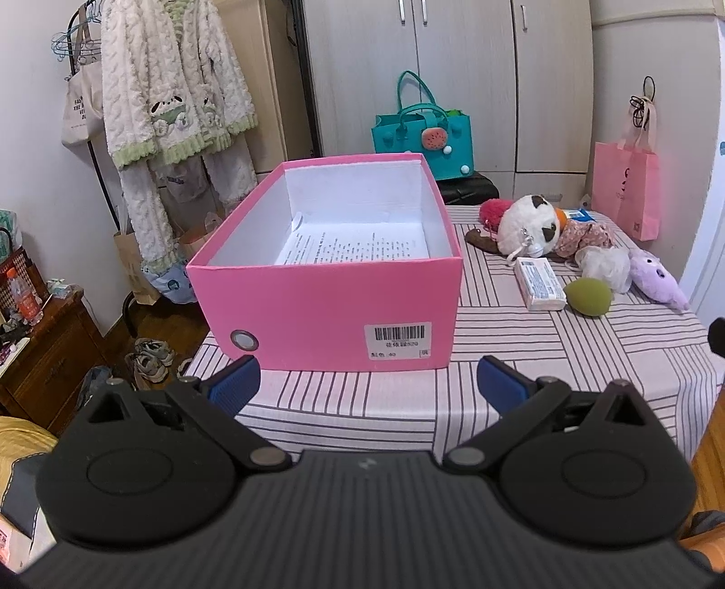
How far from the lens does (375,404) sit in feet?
0.84

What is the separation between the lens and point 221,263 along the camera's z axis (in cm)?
29.3

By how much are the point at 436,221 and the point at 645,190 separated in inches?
33.02

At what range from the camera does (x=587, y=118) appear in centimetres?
100.6

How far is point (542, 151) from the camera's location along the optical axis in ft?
3.63

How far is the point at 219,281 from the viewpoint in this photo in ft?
0.78

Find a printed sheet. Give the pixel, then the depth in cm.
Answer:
(354,248), 45.6 cm

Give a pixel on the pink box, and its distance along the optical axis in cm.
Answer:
(326, 308), 24.3 cm

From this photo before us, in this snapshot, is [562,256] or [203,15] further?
[203,15]

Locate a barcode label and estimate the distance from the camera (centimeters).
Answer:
(398, 341), 25.9 centimeters

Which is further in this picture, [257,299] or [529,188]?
[529,188]

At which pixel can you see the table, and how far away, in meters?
[589, 358], 0.263 meters

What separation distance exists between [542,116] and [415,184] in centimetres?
93.4

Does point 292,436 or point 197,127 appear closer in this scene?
point 292,436

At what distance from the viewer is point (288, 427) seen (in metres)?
0.25

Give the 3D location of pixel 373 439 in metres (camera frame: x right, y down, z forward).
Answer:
(0.006, 0.128, 0.250)

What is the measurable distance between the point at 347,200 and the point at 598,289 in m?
0.36

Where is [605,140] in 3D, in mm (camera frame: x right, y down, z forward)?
(911, -533, 969)

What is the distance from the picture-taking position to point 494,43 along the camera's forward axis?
891mm

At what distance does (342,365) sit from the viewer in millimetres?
280

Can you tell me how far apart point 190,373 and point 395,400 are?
198mm
